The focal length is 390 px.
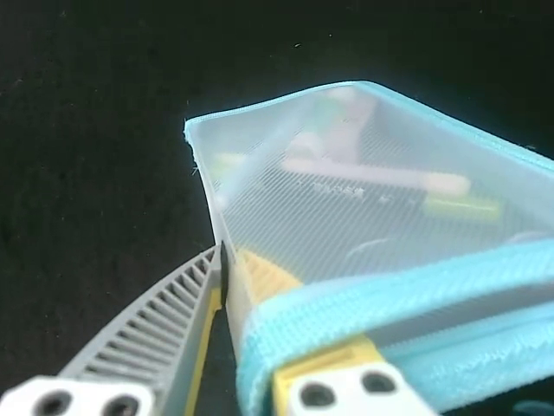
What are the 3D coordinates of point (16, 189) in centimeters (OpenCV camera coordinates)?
(-19.0, -1.0, 29.9)

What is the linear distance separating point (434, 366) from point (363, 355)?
0.085ft

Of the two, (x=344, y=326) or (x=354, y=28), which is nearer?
(x=344, y=326)

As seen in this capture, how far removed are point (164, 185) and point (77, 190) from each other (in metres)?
0.066

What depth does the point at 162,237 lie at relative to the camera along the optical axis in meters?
0.286

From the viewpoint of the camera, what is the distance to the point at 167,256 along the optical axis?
281 mm

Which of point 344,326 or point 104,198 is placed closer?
point 344,326

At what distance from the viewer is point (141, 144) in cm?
30.0

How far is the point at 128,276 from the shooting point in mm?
282

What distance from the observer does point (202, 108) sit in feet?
0.987

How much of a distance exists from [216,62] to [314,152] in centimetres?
11.8

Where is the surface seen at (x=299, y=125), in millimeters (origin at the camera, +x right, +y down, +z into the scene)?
(22, -53, 270)

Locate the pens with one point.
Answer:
(372, 178)

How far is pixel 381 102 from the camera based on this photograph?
27.6 cm

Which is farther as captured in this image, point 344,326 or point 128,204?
point 128,204

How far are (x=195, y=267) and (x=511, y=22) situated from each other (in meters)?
0.314

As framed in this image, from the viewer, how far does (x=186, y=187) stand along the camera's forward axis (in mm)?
292

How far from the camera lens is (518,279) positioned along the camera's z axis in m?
0.099
